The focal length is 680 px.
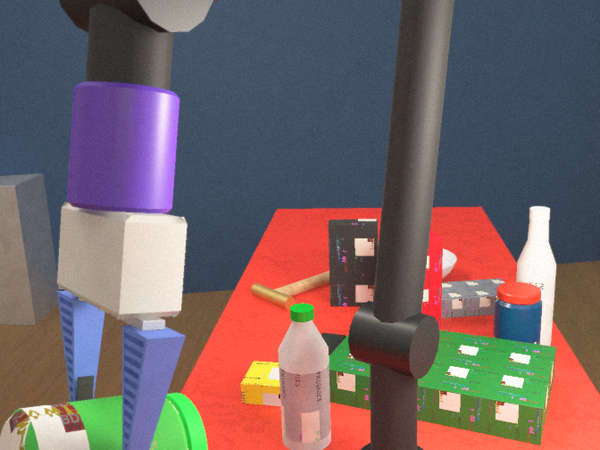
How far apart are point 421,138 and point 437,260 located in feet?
1.712

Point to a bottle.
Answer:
[304,383]

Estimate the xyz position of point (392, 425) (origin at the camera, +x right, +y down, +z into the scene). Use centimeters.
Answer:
(10.2, 22.2, 76.0)

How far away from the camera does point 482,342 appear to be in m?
1.050

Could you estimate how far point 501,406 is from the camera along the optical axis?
0.887 metres

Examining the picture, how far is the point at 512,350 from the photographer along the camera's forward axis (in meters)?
1.021

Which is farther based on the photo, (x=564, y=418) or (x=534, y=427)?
(x=564, y=418)

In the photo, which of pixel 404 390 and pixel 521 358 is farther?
pixel 521 358

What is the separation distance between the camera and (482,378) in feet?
3.095

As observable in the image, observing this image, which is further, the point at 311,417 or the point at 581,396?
the point at 581,396

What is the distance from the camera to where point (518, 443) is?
0.886 metres

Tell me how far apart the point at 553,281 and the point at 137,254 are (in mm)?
886

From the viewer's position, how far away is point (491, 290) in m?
1.296

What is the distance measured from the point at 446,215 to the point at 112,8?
1.651 m

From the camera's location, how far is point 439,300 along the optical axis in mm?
1217

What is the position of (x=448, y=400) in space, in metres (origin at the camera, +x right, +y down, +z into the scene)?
(0.197, 0.233, 0.916)

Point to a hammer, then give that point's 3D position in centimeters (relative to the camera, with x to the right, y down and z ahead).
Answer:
(287, 291), at (-2.5, 13.4, 138.1)

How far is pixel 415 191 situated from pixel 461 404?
0.347 meters

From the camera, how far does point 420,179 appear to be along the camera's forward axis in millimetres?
714

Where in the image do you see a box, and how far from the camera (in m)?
(467, 385), 0.926 m
